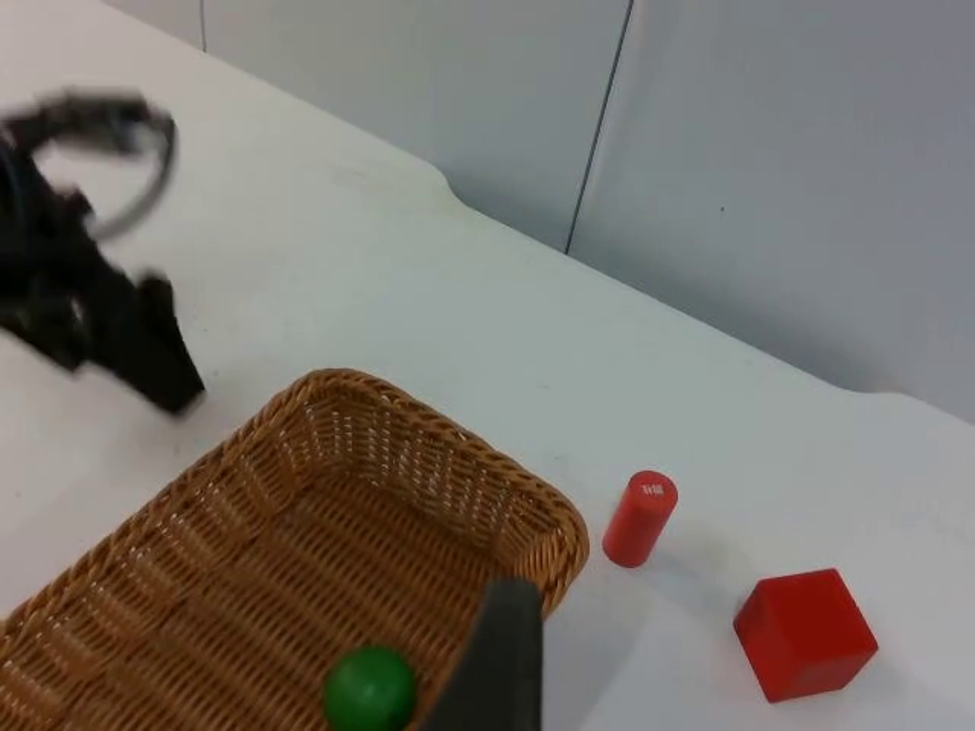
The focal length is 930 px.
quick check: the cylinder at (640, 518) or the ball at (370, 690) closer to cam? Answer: the ball
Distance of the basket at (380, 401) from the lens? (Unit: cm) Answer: 54.0 cm
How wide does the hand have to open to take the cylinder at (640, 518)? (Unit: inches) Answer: 1.1 in
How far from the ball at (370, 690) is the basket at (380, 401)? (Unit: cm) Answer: 17.1 cm
